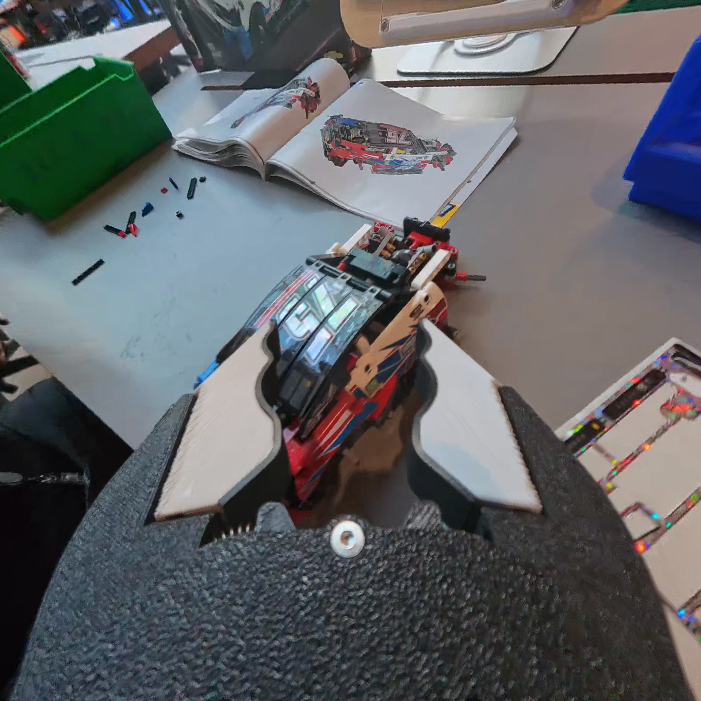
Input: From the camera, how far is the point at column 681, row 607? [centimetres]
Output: 13.9
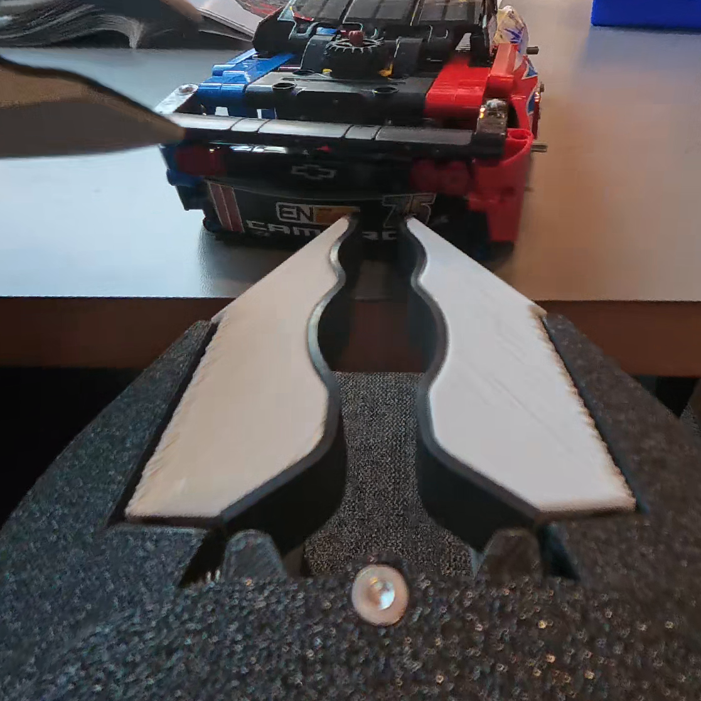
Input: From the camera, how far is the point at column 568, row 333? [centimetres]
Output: 9.0
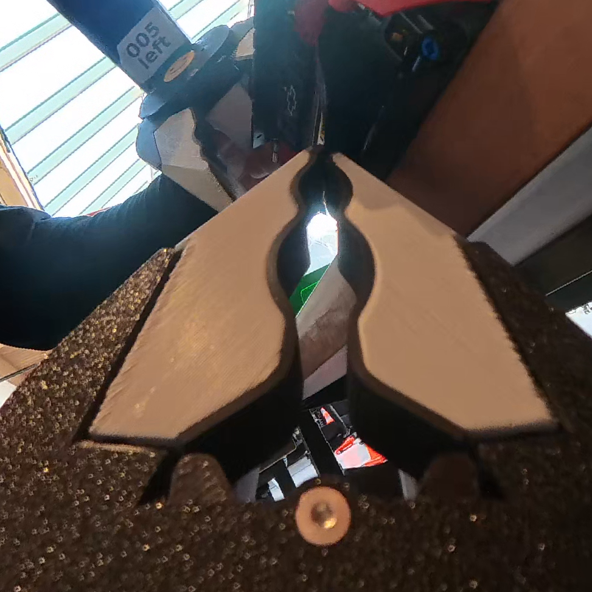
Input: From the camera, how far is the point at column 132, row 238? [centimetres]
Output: 42.3
